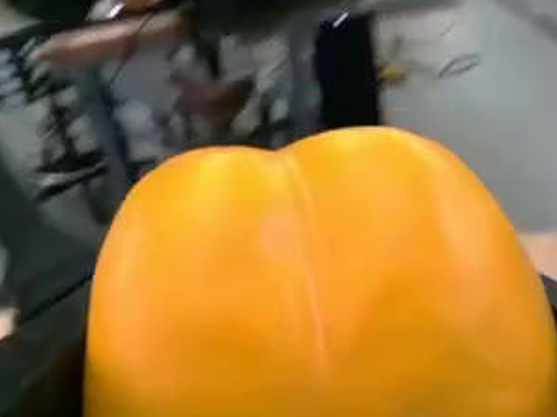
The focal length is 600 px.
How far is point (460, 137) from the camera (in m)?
2.35
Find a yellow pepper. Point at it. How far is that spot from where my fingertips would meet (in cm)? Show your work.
Where the fingertips would meet: at (286, 309), depth ≈ 10.9 cm
Yellow pepper: at (324, 337), depth ≈ 7.2 cm
Forward = object depth - fingertip depth = 7.2 - 10.9 = -3.7 cm
Right of the fingertips ≈ 0.1 cm
Down from the fingertips ≈ -0.3 cm
Distance = √(forward² + right² + down²) = √((-3.7)² + 0.1² + (-0.3)²) = 3.7 cm
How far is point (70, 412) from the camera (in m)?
0.08
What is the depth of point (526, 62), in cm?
283.4
